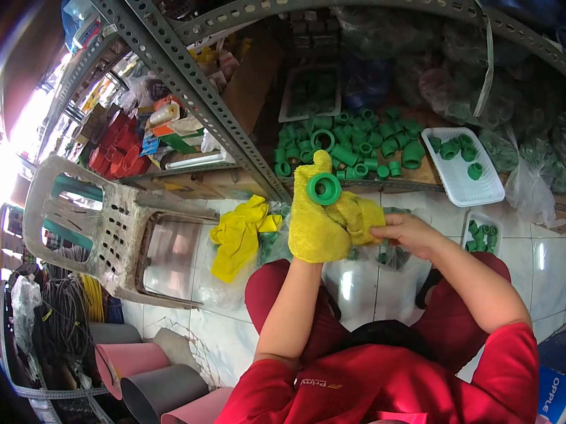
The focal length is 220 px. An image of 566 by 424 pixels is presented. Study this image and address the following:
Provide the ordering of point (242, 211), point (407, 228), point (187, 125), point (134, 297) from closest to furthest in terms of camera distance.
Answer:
point (407, 228) → point (187, 125) → point (134, 297) → point (242, 211)

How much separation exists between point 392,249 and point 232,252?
1.956ft

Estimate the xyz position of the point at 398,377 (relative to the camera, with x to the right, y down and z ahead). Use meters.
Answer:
(0.151, 0.227, 0.199)

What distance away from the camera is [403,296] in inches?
27.22

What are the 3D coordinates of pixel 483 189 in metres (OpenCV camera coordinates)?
(0.569, -0.069, 0.423)

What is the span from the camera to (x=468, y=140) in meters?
0.466

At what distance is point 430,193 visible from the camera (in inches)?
30.03

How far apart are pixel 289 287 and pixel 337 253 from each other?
9.9cm

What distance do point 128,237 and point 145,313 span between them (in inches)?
31.25

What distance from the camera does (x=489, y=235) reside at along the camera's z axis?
24.06 inches

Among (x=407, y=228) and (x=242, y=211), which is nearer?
(x=407, y=228)

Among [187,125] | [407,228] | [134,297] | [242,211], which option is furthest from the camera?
[242,211]

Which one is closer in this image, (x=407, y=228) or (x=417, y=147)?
(x=407, y=228)

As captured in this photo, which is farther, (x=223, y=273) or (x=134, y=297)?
(x=223, y=273)

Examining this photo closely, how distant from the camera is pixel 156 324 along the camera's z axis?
100.0 cm

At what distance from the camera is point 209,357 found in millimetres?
848

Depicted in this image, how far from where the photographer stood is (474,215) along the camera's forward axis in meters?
0.660

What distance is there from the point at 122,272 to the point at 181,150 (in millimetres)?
461

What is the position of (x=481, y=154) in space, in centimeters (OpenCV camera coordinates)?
(59.3, -18.4, 43.4)

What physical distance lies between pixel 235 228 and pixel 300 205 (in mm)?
527

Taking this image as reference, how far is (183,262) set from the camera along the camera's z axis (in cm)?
105.7

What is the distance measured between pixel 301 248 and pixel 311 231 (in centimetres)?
3.2

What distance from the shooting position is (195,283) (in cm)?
98.7
